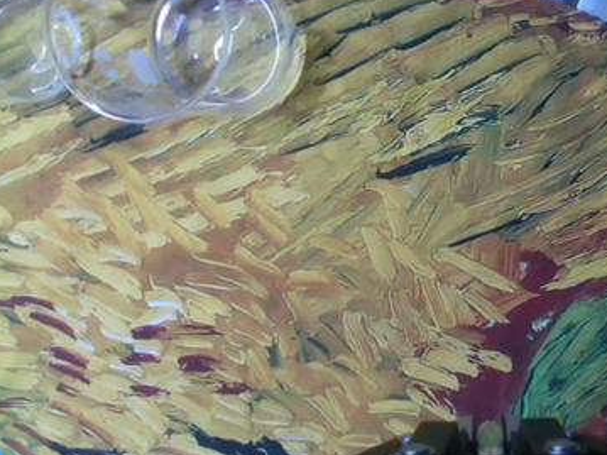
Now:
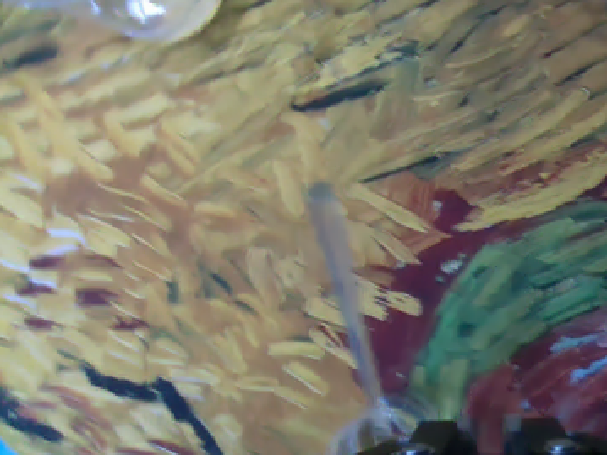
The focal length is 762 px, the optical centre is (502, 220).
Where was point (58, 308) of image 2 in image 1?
[163, 375]
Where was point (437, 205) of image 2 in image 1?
[523, 266]
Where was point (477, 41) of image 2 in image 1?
[558, 103]
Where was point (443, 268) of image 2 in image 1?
[533, 326]
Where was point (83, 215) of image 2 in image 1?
[180, 286]
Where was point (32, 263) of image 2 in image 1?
[135, 333]
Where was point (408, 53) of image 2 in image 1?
[489, 117]
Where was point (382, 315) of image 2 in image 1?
[475, 372]
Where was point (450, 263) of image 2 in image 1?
[539, 321]
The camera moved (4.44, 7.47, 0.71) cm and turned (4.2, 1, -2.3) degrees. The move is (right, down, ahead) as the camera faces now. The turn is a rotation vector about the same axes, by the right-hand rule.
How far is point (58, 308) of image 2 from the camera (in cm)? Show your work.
In image 1: (163, 375)
Lens distortion: small
Without the rotation = (163, 375) rotated by (-4.2, -1, 2.3) degrees = (134, 421)
Disparity in y = 421 - 308 = 113 px
Pixels from centre = 421 - 220 = 201 px
Depth = (focal length · move down - pixels from centre · move ahead) / disparity = (762 · 7.47 - 201 · 0.71) / 113 = (5692.14 - 142.71) / 113 = 5549.43 / 113 = 49.1 cm
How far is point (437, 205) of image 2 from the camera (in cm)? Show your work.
In image 1: (523, 266)
Lens distortion: small
Without the rotation = (523, 266) rotated by (-4.2, -1, 2.3) degrees = (507, 323)
Disparity in y = 323 - 205 = 118 px
Pixels from centre = 323 - 220 = 103 px
Depth = (focal length · move down - pixels from centre · move ahead) / disparity = (762 · 7.47 - 103 · 0.71) / 118 = (5692.14 - 73.13) / 118 = 5619.01 / 118 = 47.6 cm
